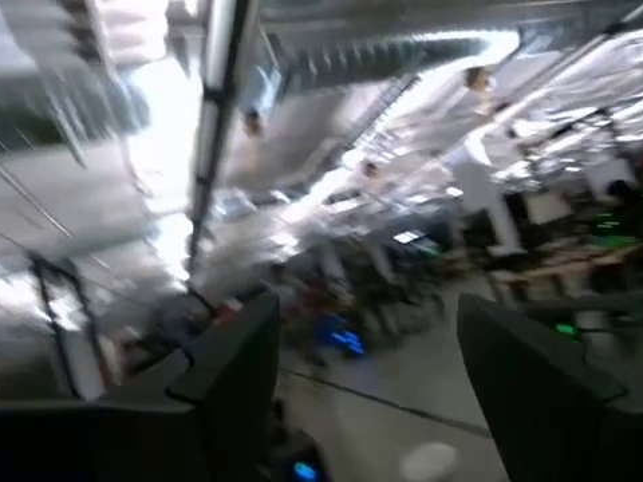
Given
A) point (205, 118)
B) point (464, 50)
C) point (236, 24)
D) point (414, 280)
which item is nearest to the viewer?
point (236, 24)

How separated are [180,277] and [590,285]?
446.1 centimetres

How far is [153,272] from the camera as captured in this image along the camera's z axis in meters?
5.48

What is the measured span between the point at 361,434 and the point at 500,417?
3.67 m

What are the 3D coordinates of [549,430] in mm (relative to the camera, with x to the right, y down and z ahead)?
(37, 31, 69)

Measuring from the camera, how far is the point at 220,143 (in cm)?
261.6

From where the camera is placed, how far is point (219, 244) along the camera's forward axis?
18.477 ft

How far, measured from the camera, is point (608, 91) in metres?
4.63

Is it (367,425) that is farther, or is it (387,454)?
(367,425)

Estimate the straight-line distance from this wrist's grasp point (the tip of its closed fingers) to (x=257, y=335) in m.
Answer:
0.04

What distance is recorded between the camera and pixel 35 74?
218.5 centimetres

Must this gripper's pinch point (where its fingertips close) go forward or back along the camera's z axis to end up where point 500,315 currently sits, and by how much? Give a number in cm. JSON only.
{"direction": "back", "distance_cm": 2.1}

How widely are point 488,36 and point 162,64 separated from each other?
242.6 cm

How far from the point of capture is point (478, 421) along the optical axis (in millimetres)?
2962

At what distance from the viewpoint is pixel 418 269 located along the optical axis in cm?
545.5

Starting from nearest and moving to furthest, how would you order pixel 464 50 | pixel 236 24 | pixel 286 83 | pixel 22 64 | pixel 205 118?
pixel 236 24
pixel 22 64
pixel 205 118
pixel 286 83
pixel 464 50

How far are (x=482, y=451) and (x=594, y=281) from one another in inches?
63.98

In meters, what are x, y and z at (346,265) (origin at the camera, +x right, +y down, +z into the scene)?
(0.319, 0.312, 5.552)

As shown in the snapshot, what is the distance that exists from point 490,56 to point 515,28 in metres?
0.26

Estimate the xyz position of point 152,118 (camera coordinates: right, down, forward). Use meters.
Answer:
(-1.049, -0.761, 2.722)

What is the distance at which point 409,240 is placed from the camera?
550.5 centimetres

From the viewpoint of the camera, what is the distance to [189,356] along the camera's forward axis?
7.3 centimetres

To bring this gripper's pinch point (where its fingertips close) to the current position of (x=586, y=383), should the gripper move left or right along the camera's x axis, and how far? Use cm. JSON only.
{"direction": "right", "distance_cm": 2.5}

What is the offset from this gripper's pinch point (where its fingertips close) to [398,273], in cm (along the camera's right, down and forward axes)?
(95.9, 39.3, 537.0)

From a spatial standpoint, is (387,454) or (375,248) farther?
(375,248)

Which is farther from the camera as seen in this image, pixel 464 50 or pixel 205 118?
pixel 464 50

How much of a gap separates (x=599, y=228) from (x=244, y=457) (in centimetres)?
390.6
